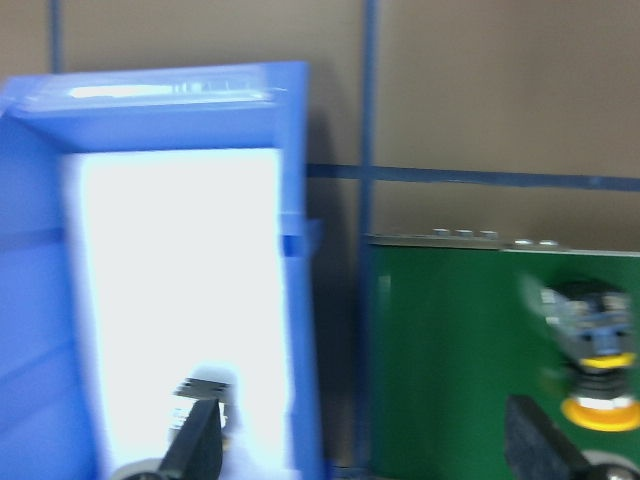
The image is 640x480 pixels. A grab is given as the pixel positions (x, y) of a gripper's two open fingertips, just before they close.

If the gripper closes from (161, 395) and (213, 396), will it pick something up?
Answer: No

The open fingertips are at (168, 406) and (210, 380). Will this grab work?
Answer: No

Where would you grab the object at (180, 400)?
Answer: [[171, 374], [203, 416]]

